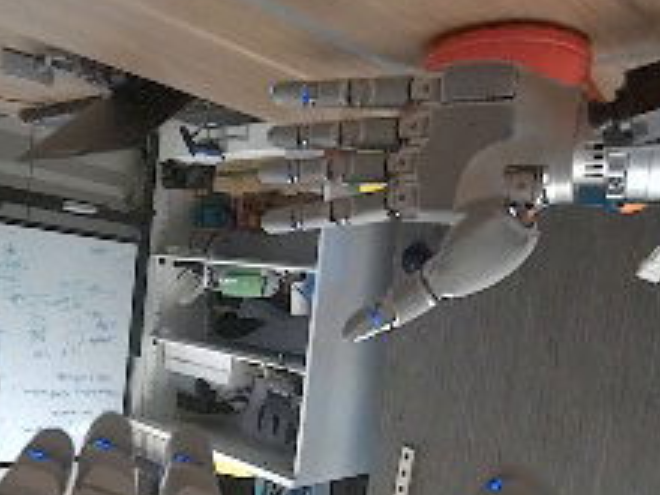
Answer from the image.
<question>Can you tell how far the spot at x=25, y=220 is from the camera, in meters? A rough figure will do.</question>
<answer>Its depth is about 2.2 m.</answer>
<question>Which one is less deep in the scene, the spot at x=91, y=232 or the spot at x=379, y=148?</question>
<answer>The spot at x=379, y=148 is closer to the camera.</answer>
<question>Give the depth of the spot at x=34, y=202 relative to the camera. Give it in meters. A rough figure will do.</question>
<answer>It's about 2.2 m away.</answer>
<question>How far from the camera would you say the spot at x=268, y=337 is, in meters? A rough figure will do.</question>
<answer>It's about 2.5 m away.</answer>
